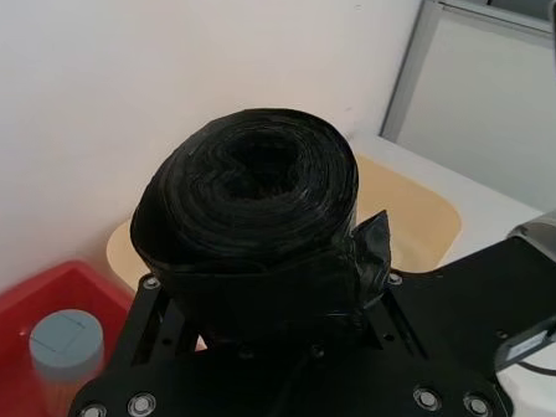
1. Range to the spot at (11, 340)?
Estimated at 39.8 centimetres.
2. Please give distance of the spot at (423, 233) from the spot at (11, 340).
The distance is about 50.2 centimetres.
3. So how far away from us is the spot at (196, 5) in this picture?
42.0 centimetres or so.
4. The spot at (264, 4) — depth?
Its depth is about 49.6 centimetres.
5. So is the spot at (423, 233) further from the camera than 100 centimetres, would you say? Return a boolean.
false
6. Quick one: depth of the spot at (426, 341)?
I'd estimate 13.2 centimetres.
